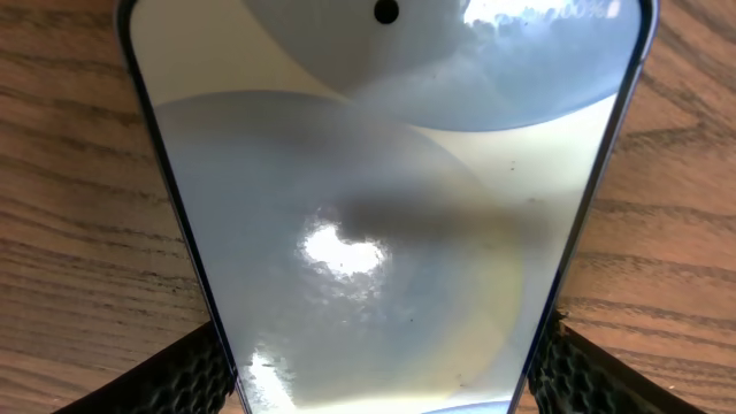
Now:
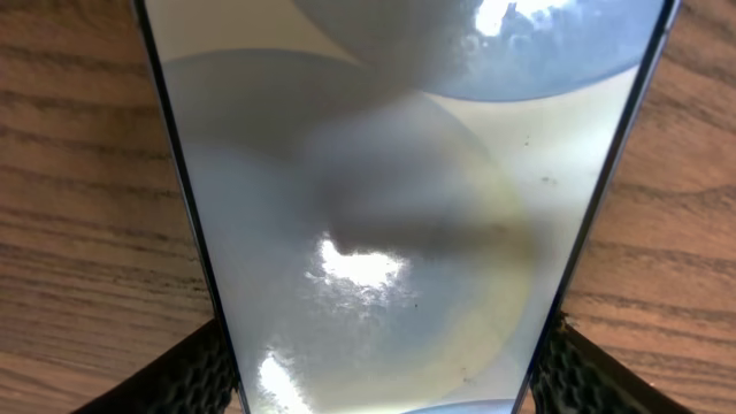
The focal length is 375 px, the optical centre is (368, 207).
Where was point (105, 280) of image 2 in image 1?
[163, 292]
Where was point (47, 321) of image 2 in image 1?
[97, 331]
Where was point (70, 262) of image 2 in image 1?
[130, 275]
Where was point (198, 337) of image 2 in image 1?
on the gripper
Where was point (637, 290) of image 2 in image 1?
[673, 302]
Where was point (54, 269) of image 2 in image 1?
[112, 281]
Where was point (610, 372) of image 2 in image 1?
on the gripper
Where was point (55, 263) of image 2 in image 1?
[114, 276]
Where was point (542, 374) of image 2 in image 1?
on the gripper
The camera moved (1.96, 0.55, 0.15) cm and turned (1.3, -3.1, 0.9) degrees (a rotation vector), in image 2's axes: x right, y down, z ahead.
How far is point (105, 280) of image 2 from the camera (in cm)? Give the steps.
In image 1: (163, 292)
Lens distortion: small
Without the rotation = (163, 292) rotated by (-1.3, 3.1, -0.9) degrees = (189, 302)
Shift in x = 189 − 105 = 84 px
Pixels from centre = 189 − 368 = -179 px
Depth = (focal length × move right − pixels from centre × move ahead) ÷ shift = (375 × 1.96 − (-179) × 0.15) ÷ 84 = (735 − (-26.85)) ÷ 84 = 761.85 ÷ 84 = 9.1 cm
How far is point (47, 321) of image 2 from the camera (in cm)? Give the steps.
In image 1: (97, 331)
Lens distortion: small
Without the rotation = (97, 331) rotated by (-1.3, 3.1, -0.9) degrees = (127, 340)
Shift in x = 127 − 47 = 80 px
Pixels from centre = 127 − 368 = -241 px
Depth = (focal length × move right − pixels from centre × move ahead) ÷ shift = (375 × 1.96 − (-241) × 0.15) ÷ 80 = (735 − (-36.15)) ÷ 80 = 771.15 ÷ 80 = 9.6 cm
